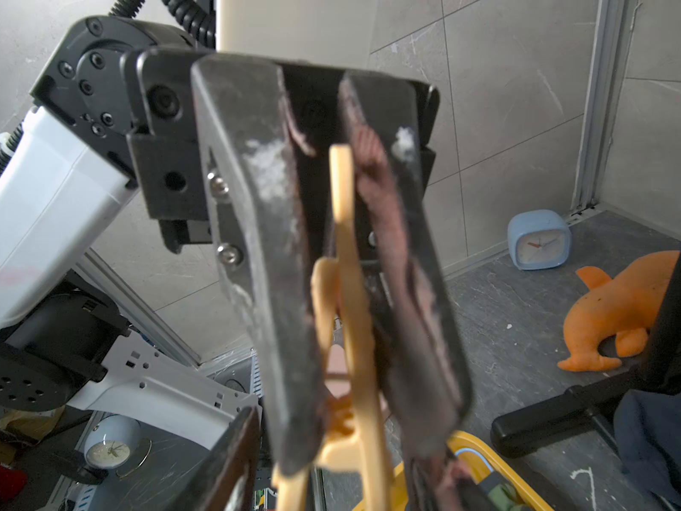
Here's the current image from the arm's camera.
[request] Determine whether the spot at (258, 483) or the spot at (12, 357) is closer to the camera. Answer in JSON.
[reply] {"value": "spot at (258, 483)"}
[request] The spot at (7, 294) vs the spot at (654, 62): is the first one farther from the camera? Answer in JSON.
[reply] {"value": false}
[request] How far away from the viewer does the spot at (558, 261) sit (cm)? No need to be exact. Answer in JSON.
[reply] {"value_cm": 55}
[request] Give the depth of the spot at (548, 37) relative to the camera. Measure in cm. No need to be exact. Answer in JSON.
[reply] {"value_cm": 50}
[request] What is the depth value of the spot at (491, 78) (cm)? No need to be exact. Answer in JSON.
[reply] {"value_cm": 52}
